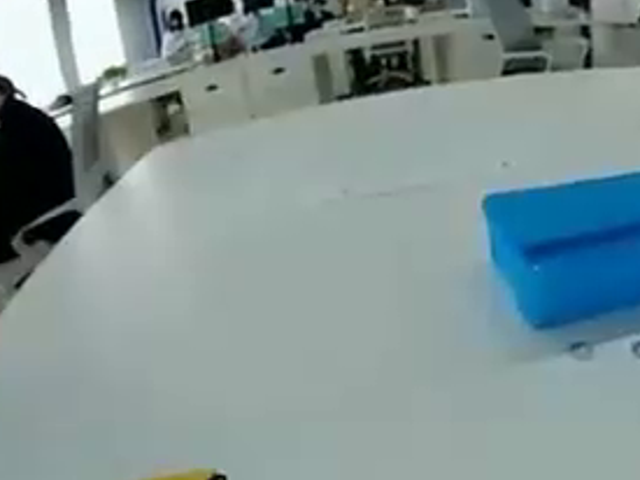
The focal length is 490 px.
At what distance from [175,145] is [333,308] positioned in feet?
2.715

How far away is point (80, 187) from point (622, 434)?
67.49 inches

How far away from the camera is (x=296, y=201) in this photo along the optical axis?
619 mm

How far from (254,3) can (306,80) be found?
2944 mm

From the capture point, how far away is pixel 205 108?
8.740ft

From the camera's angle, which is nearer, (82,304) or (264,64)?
(82,304)

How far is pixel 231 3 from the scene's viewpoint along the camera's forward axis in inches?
186.13

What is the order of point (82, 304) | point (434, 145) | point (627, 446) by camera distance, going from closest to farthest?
1. point (627, 446)
2. point (82, 304)
3. point (434, 145)

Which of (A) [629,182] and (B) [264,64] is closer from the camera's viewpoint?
(A) [629,182]

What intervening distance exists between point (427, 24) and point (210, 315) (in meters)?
2.712

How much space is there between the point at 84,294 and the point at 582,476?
1.774ft

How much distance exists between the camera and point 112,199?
85.5 cm

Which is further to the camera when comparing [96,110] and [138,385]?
[96,110]

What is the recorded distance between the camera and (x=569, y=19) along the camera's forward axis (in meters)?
2.662

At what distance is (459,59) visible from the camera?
265.6 centimetres

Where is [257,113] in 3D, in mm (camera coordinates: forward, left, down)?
(2659, 373, -687)

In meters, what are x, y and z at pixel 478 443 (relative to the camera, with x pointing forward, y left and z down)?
(0.245, -0.082, 0.114)

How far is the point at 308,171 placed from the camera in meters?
0.711

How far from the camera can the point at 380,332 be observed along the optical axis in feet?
1.173

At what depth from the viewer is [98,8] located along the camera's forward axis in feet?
15.672

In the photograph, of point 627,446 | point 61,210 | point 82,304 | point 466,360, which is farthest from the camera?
point 61,210

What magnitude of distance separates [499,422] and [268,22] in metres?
5.076

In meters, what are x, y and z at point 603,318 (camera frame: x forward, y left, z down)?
(0.298, -0.195, 0.056)
